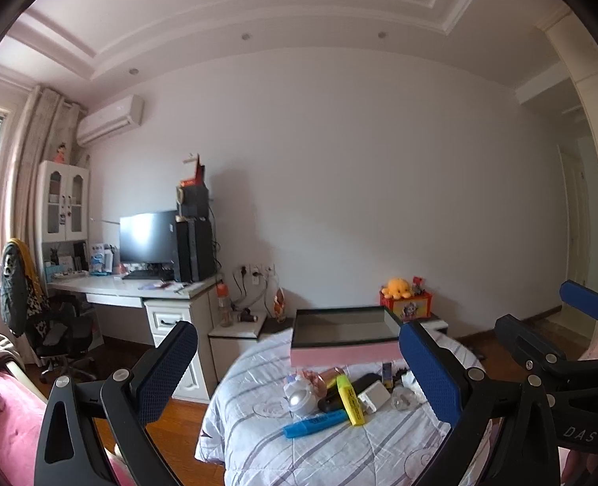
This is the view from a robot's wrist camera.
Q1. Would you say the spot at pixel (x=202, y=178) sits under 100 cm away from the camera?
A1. no

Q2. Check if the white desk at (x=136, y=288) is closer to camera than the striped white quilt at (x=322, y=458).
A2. no

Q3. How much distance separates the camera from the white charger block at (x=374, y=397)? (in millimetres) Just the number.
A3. 324

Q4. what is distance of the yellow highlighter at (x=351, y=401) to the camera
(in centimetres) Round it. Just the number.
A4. 32

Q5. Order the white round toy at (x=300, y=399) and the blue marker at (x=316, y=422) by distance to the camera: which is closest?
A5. blue marker

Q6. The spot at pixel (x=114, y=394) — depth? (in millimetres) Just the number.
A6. 51

